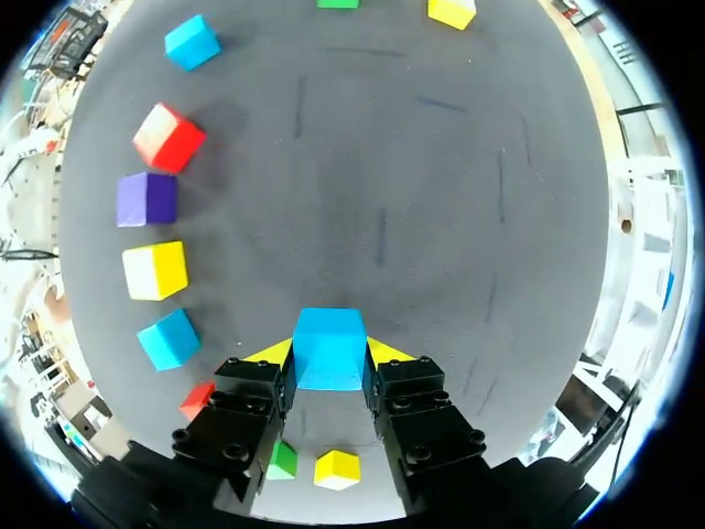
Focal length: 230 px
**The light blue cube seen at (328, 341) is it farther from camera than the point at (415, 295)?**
No

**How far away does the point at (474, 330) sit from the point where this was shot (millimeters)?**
Maybe 135 mm.

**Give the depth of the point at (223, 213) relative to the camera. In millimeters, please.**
That's 123 mm.

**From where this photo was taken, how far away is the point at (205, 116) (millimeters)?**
Somewhere near 113 mm.

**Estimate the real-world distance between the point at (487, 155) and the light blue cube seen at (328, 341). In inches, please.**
Approximately 6 in.

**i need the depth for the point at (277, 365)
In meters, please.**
Depth: 0.07 m.

